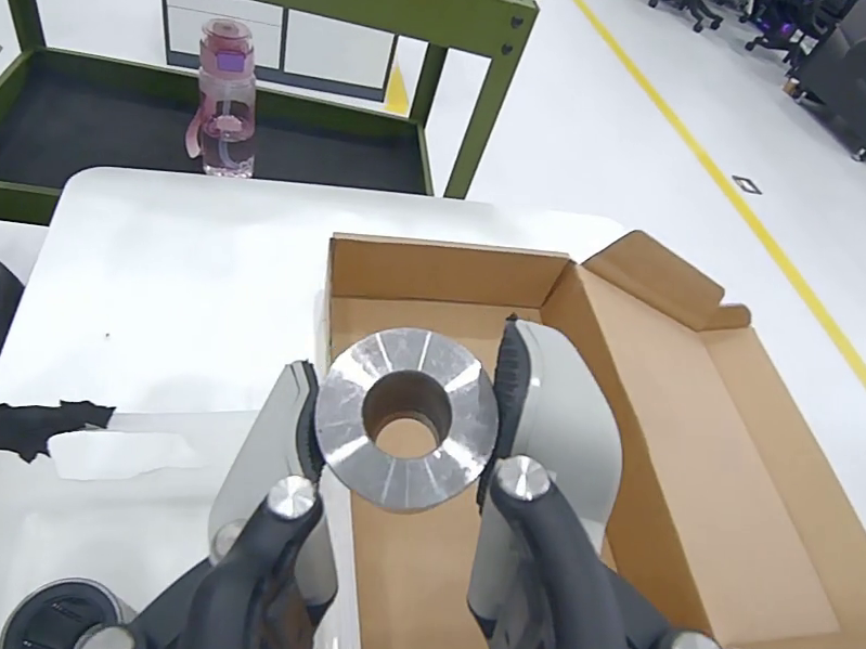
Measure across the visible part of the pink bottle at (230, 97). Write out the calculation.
True size ≈ 7.3 cm
Edge pixels: (200, 97), (254, 98)
Size in the image = sqrt((254 - 200)^2 + (98 - 97)^2) = 54 px
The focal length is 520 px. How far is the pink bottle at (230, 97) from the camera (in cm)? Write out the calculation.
Depth = focal length * true size / size in the image = 520 * 7.3 / 54 = 70.3 cm
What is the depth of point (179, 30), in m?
1.664
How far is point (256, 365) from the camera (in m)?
0.409
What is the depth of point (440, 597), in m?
0.334
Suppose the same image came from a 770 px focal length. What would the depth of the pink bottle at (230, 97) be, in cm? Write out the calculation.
Depth = focal length * true size / size in the image = 770 * 7.3 / 54 = 104.1 cm
